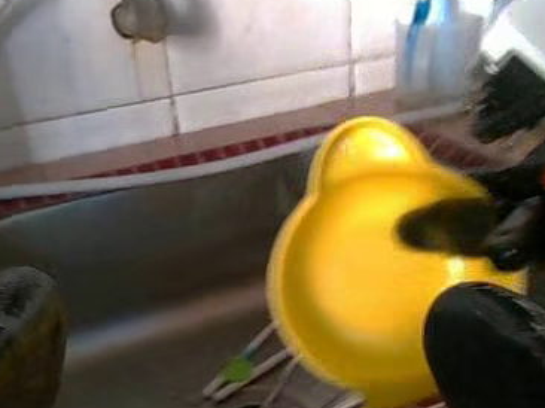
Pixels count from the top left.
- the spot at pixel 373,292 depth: 26.5 centimeters
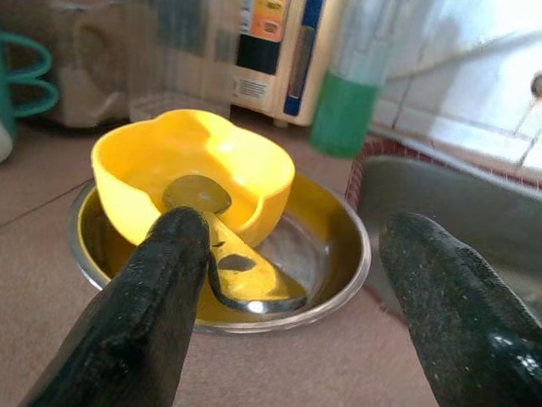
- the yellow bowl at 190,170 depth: 23.0 centimeters
